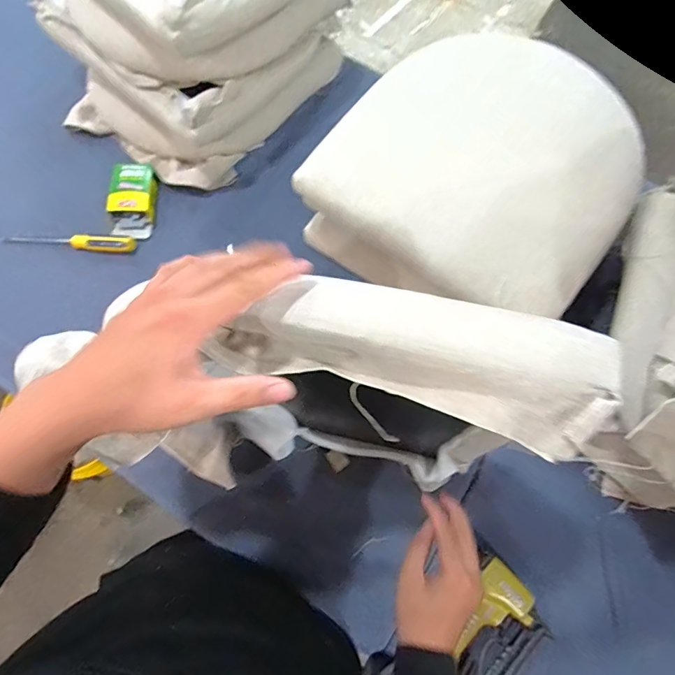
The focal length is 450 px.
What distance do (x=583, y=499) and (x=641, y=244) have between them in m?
0.408

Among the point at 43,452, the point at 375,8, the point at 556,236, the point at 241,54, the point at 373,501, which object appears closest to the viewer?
the point at 43,452

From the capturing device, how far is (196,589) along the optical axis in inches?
17.35

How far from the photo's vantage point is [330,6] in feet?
2.939

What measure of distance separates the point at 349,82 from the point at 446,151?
450 millimetres

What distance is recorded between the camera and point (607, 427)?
0.665 metres

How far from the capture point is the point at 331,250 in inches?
32.53

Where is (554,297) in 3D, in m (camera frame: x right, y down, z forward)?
(0.303, -0.056, 0.625)

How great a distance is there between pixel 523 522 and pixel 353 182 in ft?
2.063

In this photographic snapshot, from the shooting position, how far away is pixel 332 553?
2.232 feet

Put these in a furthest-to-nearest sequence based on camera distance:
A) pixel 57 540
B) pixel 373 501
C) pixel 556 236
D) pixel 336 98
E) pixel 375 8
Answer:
pixel 375 8 → pixel 57 540 → pixel 336 98 → pixel 373 501 → pixel 556 236

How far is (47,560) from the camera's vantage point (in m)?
1.290

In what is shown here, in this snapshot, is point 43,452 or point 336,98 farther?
point 336,98

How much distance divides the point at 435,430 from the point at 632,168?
48.9 centimetres

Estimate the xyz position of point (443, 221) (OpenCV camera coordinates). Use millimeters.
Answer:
(155, -170, 656)

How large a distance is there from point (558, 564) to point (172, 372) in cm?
70.3

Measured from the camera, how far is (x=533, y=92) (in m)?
0.694

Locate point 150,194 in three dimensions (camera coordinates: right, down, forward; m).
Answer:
(-0.359, -0.274, 0.859)

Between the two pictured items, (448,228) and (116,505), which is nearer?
(448,228)

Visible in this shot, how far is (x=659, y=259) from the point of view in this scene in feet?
2.038

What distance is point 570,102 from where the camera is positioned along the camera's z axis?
0.692 meters

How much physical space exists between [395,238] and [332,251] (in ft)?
0.587

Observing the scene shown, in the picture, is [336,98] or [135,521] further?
[135,521]
